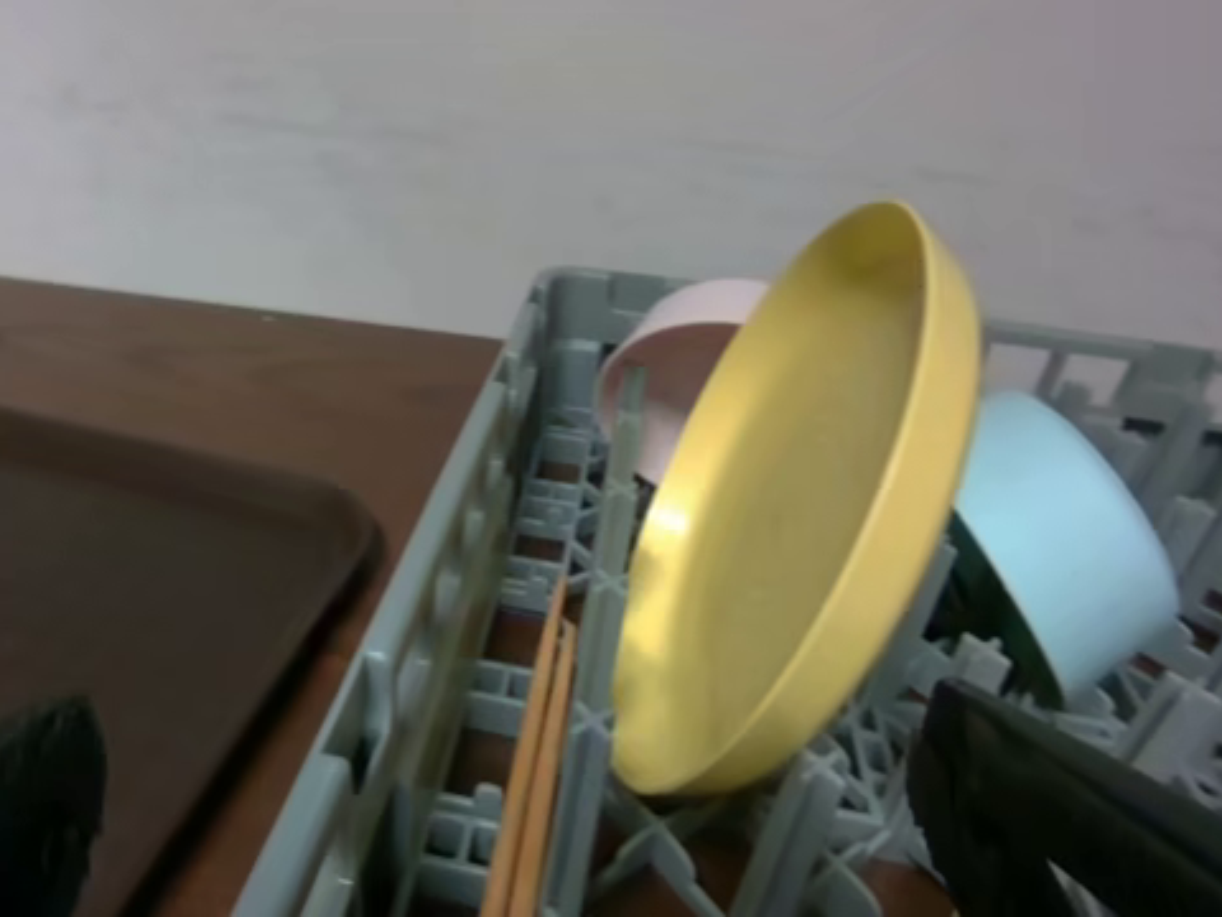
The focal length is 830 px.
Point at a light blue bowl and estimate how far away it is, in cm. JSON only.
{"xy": [1065, 551], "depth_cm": 26.0}
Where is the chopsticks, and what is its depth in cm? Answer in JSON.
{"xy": [540, 762], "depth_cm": 27.4}
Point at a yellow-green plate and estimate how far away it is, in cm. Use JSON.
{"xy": [793, 510], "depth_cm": 27.2}
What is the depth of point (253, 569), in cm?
37.8
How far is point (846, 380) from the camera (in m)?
0.264
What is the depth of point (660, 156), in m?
0.544
